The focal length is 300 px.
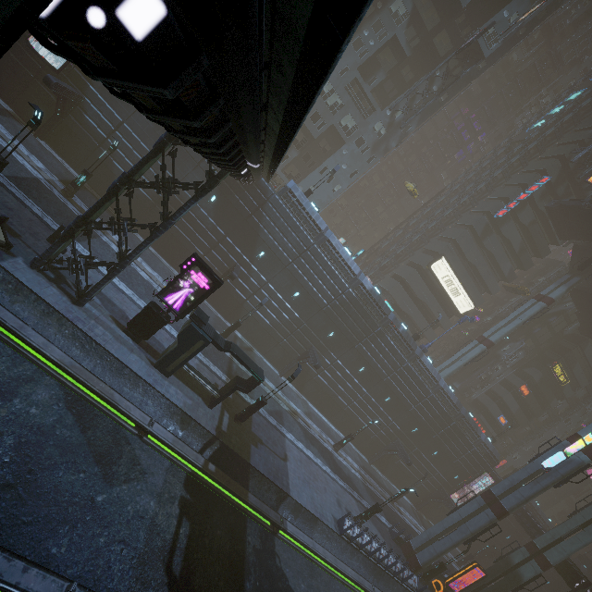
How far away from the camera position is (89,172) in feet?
68.4

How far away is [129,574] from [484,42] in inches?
2154

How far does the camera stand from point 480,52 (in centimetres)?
3569

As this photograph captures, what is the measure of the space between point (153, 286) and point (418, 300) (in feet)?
127

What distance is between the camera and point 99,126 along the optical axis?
24062 millimetres

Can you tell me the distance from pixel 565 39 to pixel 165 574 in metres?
101

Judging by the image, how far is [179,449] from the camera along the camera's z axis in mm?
14938

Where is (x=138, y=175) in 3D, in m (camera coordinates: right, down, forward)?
(-7.62, -5.83, 14.30)

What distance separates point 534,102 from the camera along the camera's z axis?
211ft

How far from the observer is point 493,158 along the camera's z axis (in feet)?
163

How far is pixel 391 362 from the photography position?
113ft

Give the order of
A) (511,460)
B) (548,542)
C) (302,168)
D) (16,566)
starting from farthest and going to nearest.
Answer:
(511,460), (302,168), (548,542), (16,566)

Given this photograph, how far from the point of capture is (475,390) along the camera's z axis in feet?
167

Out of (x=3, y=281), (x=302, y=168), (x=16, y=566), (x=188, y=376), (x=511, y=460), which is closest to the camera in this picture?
(x=16, y=566)

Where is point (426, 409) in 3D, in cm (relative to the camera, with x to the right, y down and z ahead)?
(1650, 1428, 3731)

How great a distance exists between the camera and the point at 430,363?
36312mm

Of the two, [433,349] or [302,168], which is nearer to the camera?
[302,168]

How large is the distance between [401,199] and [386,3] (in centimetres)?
3586

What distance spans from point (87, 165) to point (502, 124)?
3114 inches

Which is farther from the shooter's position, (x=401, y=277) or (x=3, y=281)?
(x=401, y=277)

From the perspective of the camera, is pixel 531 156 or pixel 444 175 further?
pixel 444 175

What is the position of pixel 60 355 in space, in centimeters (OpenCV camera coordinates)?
(-1031, 261, 1296)

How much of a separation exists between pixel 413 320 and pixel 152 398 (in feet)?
133
